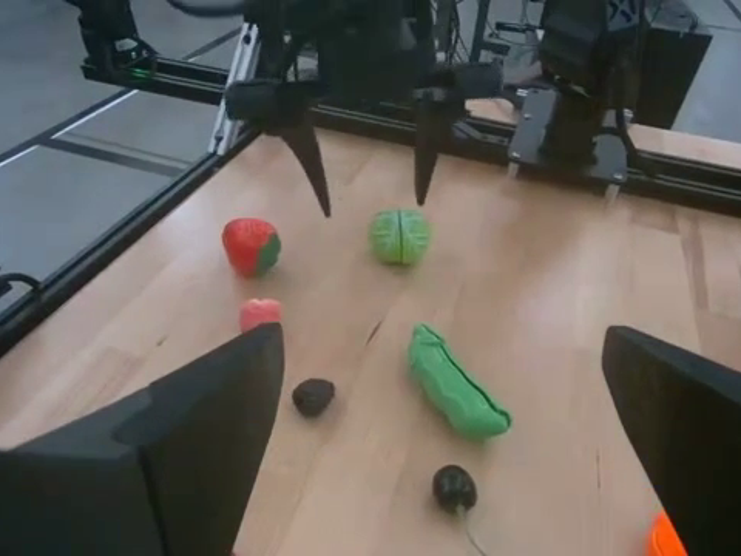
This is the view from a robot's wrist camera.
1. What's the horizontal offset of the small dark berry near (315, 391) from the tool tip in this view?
left: 58 millimetres
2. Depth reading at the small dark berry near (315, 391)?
~313 millimetres
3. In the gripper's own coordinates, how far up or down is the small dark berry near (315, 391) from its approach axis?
down: 124 millimetres
